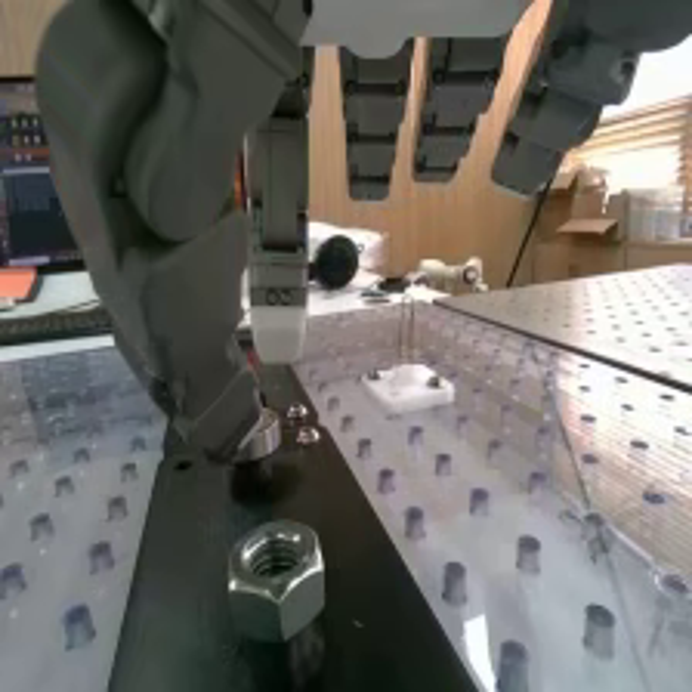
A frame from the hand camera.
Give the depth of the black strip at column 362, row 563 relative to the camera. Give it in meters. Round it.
About 0.11 meters
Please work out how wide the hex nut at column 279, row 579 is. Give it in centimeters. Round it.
About 2 centimeters
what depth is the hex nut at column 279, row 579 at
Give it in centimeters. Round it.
About 8 centimeters
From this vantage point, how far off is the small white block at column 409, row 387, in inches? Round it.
About 9 inches
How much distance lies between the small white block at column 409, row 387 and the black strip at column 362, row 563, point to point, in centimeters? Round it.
About 12 centimeters
